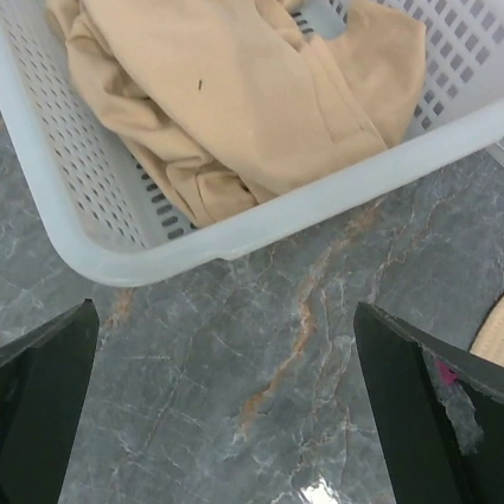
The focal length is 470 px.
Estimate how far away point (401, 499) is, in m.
0.112
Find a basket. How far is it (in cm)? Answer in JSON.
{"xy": [502, 57], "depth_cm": 24.7}
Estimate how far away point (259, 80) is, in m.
0.258
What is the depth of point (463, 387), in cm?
8.3
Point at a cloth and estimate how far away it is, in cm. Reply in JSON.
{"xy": [236, 108], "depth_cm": 24.8}
